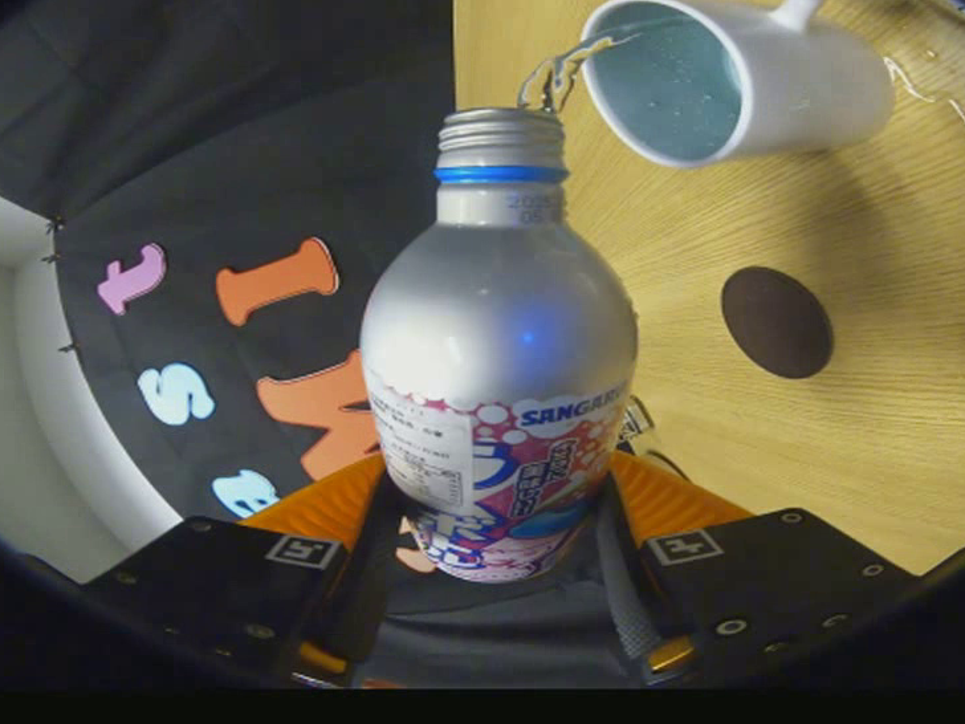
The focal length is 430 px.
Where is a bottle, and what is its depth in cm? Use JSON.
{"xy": [497, 334], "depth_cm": 7.8}
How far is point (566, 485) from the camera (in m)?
0.095
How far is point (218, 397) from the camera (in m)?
0.707
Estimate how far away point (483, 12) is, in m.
0.294
